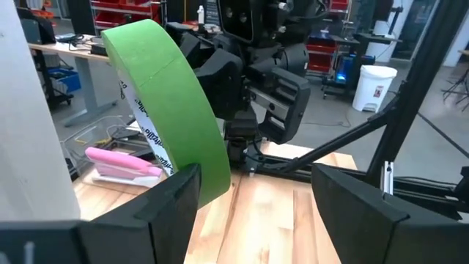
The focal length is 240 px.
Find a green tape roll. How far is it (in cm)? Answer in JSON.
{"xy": [170, 102], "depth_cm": 10.0}
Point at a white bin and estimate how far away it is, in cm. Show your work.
Position in the image: (377, 75)
Edge pixels: (369, 110), (379, 66)
Size in pixels = sqrt((379 - 369)^2 + (110 - 66)^2) = 45 px
True size: about 65.3 cm
Depth = focal length * true size / size in pixels = 240 * 65.3 / 45 = 348.3 cm
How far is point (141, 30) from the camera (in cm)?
11.1
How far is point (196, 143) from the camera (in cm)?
10.5
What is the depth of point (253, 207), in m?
0.552
